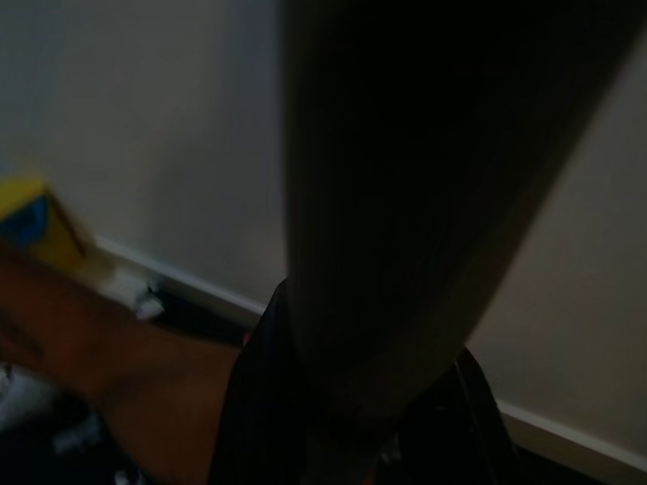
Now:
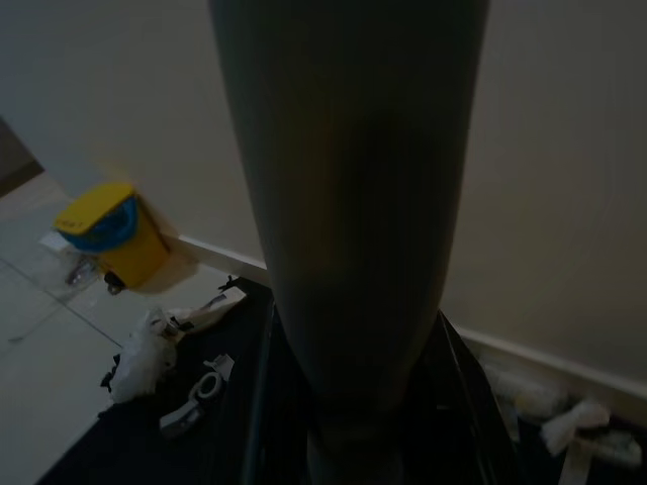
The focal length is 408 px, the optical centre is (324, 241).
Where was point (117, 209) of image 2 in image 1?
[25, 210]
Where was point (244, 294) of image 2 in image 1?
[162, 309]
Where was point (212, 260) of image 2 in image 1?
[130, 268]
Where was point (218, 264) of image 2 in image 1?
[136, 272]
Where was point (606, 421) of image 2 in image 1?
hidden
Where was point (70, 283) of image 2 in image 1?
out of view
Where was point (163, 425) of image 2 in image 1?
[60, 447]
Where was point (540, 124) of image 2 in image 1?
hidden
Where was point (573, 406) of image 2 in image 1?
hidden
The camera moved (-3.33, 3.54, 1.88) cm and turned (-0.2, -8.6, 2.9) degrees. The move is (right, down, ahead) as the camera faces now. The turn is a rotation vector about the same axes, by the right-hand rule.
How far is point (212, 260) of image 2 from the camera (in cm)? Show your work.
Match in image 1: (130, 268)
Lens distortion: small
With the camera's turn undone = (130, 268) rotated by (0.2, 8.6, -2.9) degrees = (202, 273)
Disparity in y = 273 - 260 = 13 px
Pixels from centre = 273 - 241 = 32 px
Depth = (focal length * move down - pixels from centre * move ahead) / disparity = (408 * 3.54 - 32 * 1.88) / 13 = (1444.32 - 60.16) / 13 = 1384.16 / 13 = 106.5 cm
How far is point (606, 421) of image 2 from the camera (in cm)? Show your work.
Match in image 1: hidden, so can't triangulate
Depth ~ 55.2 cm
